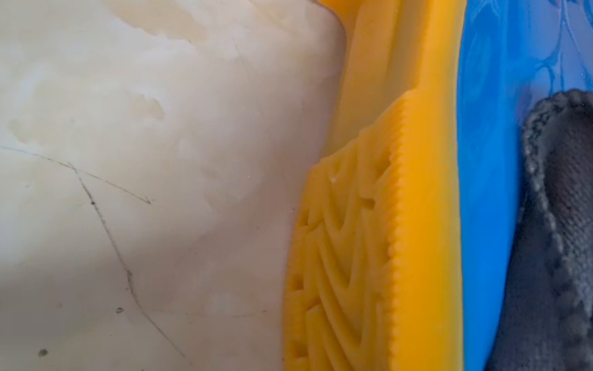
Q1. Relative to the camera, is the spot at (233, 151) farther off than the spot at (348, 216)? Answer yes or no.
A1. yes

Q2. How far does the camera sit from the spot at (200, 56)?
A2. approximately 16.1cm

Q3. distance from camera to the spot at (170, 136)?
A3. approximately 15.4cm

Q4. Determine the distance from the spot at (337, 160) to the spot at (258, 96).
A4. approximately 5.4cm

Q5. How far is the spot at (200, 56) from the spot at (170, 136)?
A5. approximately 2.7cm

